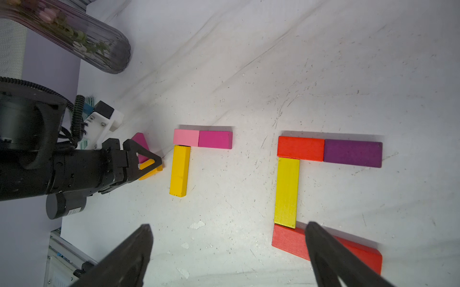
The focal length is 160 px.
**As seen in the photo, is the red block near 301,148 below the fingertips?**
No.

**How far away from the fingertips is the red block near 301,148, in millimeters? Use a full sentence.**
The distance from the fingertips to the red block near 301,148 is 171 millimeters.

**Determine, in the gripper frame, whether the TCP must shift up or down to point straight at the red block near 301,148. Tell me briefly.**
Go down.

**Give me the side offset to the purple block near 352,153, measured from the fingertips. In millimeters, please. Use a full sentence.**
The sideways correction needed to align the end effector with the purple block near 352,153 is 156 millimeters right.

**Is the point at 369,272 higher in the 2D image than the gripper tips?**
No.

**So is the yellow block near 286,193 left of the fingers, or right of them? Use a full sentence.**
For alignment with the yellow block near 286,193, the direction of travel is right.

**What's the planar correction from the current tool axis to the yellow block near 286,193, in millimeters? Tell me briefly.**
Go 84 millimeters right and 77 millimeters down.

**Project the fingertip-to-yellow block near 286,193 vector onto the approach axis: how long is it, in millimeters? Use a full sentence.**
Counting only the direction the gripper points, the yellow block near 286,193 is ahead of the jaw tips by 112 millimeters.

